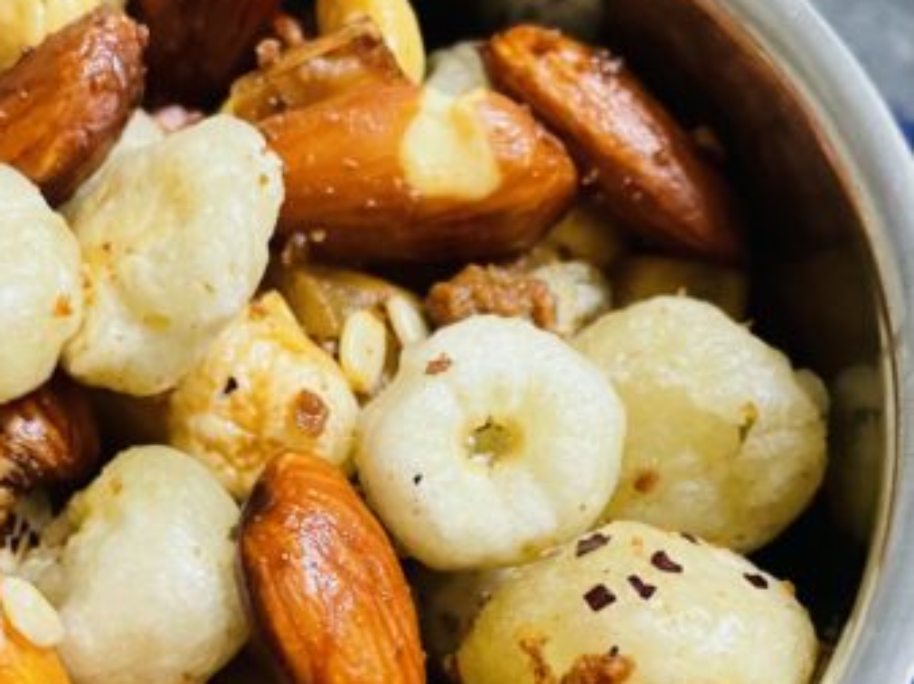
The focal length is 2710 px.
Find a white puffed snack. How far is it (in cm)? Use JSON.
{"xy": [641, 639], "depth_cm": 16.7}
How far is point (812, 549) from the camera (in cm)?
18.8
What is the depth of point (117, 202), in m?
0.181
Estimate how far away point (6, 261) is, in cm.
17.4
